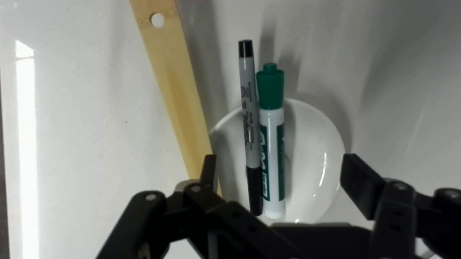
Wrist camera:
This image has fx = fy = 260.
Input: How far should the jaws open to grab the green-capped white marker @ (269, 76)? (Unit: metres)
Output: Probably around 0.017 metres.
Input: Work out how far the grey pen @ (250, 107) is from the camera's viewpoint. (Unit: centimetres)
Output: Close to 18.6 centimetres.
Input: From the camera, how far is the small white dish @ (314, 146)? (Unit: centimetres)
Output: I'd say 21.9 centimetres.
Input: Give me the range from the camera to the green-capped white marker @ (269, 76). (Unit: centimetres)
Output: 17.7 centimetres from the camera.
